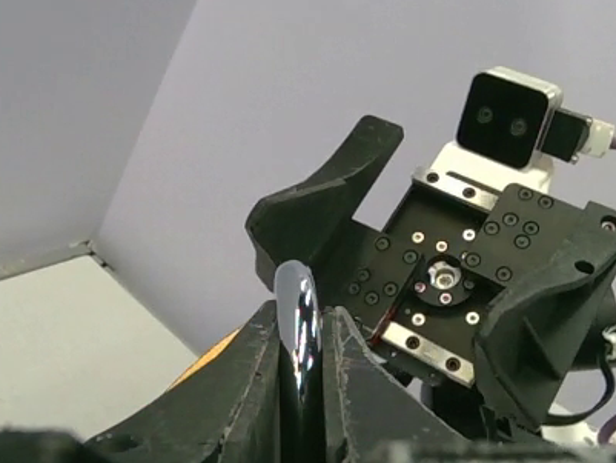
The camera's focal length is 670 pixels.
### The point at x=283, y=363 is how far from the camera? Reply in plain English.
The point at x=283, y=363 appears at a camera distance of 11.4cm.

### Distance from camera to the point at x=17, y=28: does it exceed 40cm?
yes

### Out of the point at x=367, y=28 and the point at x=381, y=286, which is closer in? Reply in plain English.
In the depth comparison of the point at x=367, y=28 and the point at x=381, y=286, the closer one is the point at x=381, y=286.

